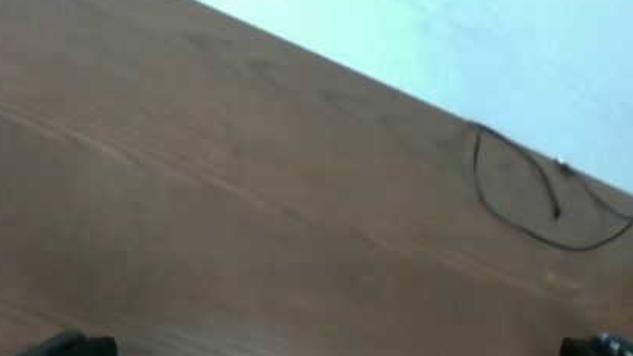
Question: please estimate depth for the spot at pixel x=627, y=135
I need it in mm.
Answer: roughly 896 mm

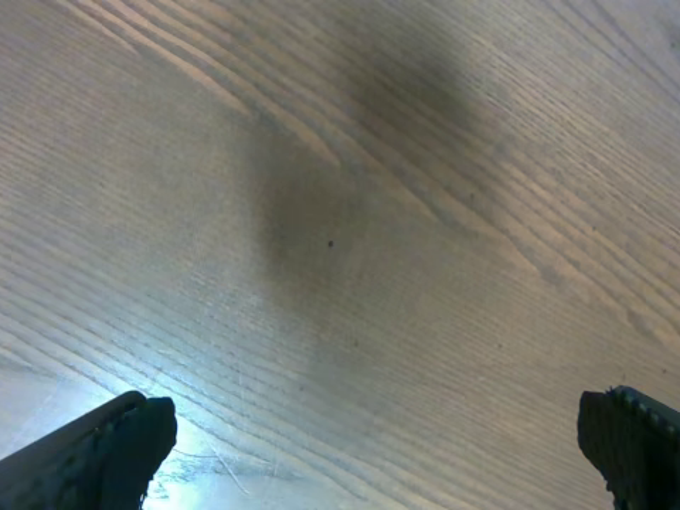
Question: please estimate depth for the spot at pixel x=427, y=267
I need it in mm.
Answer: roughly 303 mm

